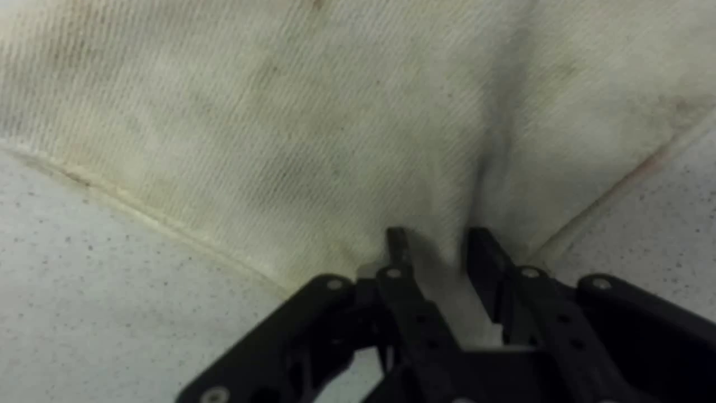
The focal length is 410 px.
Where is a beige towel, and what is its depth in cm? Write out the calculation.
Position in the image: (292, 123)
Opposite edges: (54, 167), (636, 167)
Size in pixels = 636 - 54 = 582 px
Actual size ≈ 23.3 cm
Depth = focal length × actual size / size in pixels = 410 × 23.3 / 582 = 16.4 cm
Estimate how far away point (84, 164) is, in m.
0.167
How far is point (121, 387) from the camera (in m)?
0.226
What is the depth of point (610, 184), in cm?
16.3
